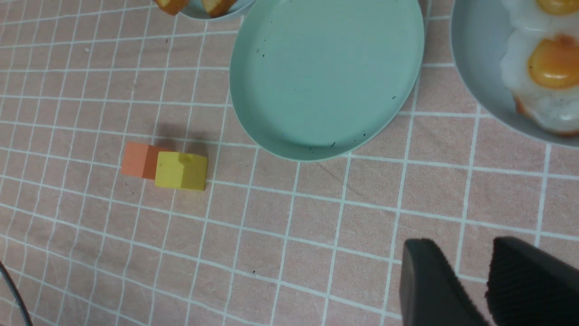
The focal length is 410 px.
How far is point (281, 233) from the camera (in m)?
0.372
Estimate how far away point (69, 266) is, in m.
0.502
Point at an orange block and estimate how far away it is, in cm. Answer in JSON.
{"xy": [139, 160], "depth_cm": 42.2}
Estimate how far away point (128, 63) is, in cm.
50.8
